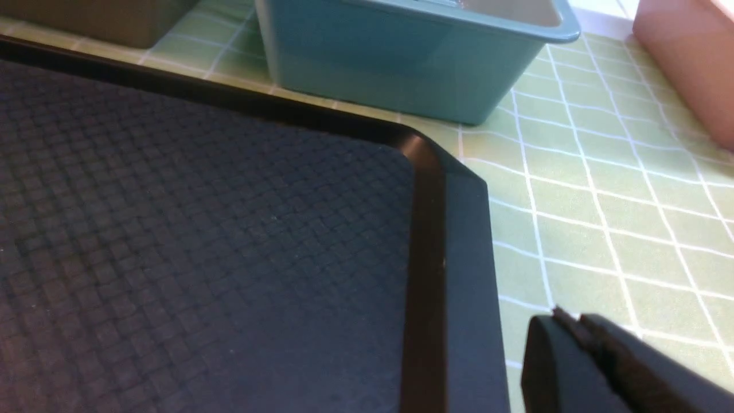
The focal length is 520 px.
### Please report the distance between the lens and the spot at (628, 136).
~17.6 in

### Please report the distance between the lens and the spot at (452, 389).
~7.9 in

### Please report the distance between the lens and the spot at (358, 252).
~10.5 in

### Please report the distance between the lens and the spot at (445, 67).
~13.7 in

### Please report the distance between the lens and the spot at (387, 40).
~12.8 in

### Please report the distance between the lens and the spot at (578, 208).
~14.2 in

